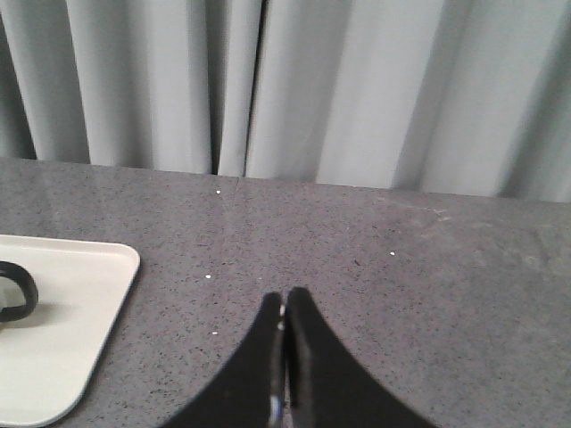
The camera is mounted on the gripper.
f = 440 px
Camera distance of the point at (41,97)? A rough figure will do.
Around 65 centimeters.
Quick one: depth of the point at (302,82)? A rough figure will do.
63 centimeters from the camera.
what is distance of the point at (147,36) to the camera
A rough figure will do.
Depth: 60 centimeters.
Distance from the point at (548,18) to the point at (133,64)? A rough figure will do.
I get 56 centimeters.
